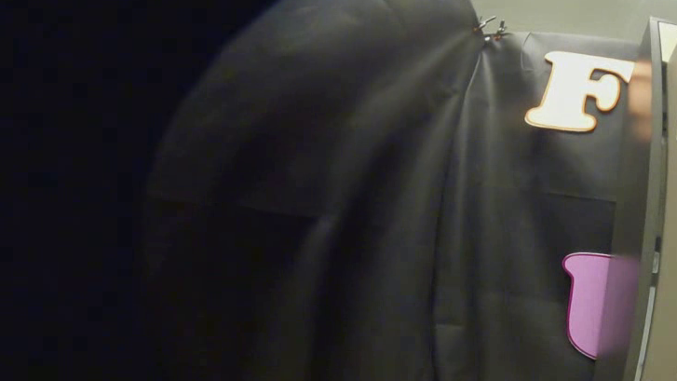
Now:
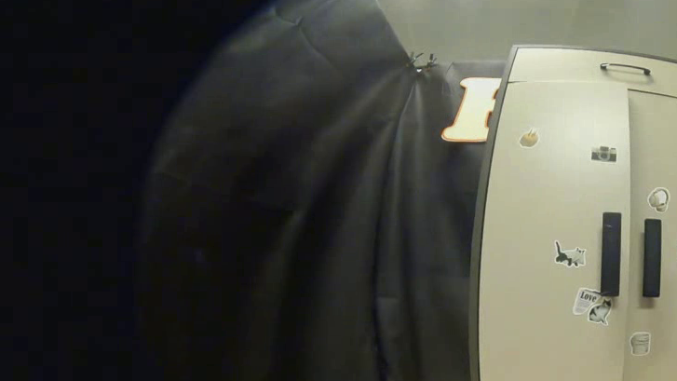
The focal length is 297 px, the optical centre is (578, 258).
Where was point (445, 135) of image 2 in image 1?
[529, 118]
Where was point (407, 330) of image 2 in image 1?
[471, 361]
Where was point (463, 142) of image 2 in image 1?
[552, 129]
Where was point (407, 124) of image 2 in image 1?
[474, 101]
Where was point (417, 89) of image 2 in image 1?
[485, 61]
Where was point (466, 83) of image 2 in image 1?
[552, 57]
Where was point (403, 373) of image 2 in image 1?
out of view
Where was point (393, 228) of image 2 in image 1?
[458, 235]
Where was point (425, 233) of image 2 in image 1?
[500, 243]
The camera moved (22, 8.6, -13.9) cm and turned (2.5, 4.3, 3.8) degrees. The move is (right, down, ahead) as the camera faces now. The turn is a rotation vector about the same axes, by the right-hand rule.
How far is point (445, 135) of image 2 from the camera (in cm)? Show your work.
In image 1: (529, 118)
Lens distortion: too large to triangulate
Depth by eye ~ 80.0 cm
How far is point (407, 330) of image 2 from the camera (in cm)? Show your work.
In image 1: (471, 361)
Lens distortion: too large to triangulate
Depth by eye ~ 75.7 cm
